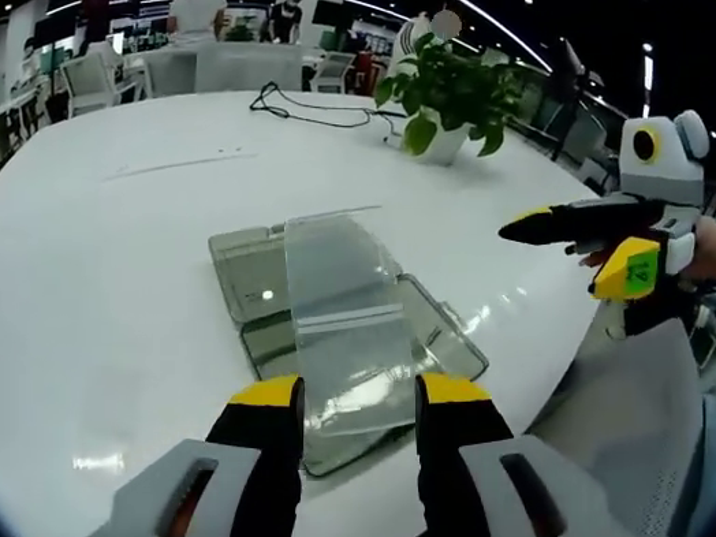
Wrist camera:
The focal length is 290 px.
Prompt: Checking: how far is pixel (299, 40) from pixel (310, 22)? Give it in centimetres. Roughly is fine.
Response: 28 centimetres

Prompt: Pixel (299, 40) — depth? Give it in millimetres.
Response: 2728 millimetres

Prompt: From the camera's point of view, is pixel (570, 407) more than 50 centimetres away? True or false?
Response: false

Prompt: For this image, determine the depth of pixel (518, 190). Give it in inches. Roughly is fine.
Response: 27 inches

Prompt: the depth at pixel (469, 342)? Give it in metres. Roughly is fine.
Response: 0.22 metres

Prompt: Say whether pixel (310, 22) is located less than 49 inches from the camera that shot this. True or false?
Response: false

